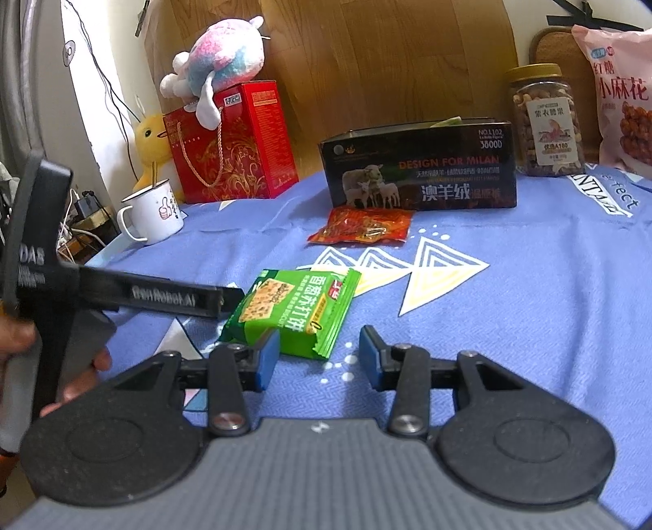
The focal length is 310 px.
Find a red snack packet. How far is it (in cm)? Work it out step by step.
Position in the image: (363, 228)
Endpoints: (325, 225), (410, 225)
Apparent span = 410 − 325 = 85 px
True span ≈ 7.9 cm
Depth = focal length × true span ÷ apparent span = 310 × 7.9 ÷ 85 = 28.8 cm
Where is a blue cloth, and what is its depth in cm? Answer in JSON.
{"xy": [509, 305], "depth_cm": 15.1}
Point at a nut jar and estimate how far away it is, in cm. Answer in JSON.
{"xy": [546, 122], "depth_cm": 27.5}
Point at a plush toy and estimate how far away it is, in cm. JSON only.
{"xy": [220, 69], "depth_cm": 37.4}
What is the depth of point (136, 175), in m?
0.712
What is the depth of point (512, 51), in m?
0.306
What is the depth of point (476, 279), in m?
0.180
